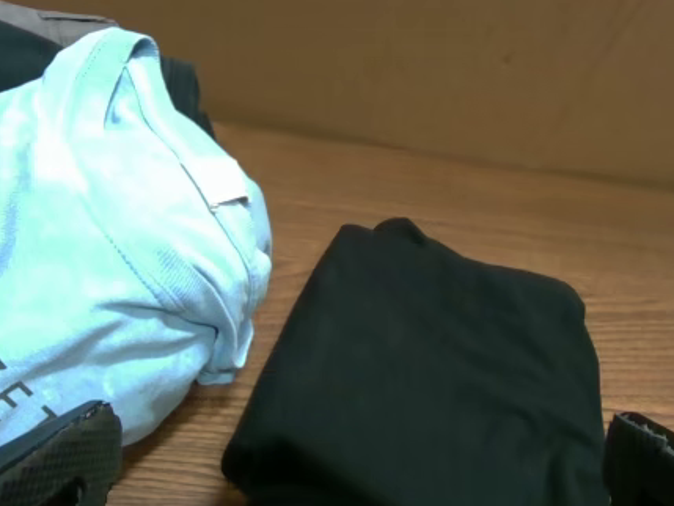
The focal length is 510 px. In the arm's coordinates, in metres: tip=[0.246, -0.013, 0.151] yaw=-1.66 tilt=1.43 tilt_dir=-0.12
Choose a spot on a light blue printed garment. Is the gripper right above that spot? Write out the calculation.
Light blue printed garment: at (66, 227)
Going straight down, the gripper lands: below the image
Gap right in the image ≈ -0.109 m
Gap up in the image ≈ 0.109 m
Image right, in the arm's axes = (cos(yaw), sin(yaw)) = (cos(-1.66), sin(-1.66)) = (-0.089, -0.996)
Image up, in the arm's axes = (-sin(yaw), cos(yaw)) = (0.996, -0.089)
Move = gap right · image right + gap up · image up = -0.109 · (-0.089, -0.996) + 0.109 · (0.996, -0.089) = (0.118, 0.099) m
New position = tip + move = (0.246, -0.013) + (0.118, 0.099) = (0.364, 0.086) m
Length of the move = √(0.118² + 0.099²) = 0.154 m
Lined up (within 0.02 m)? 0.154 ≥ 0.02, so no
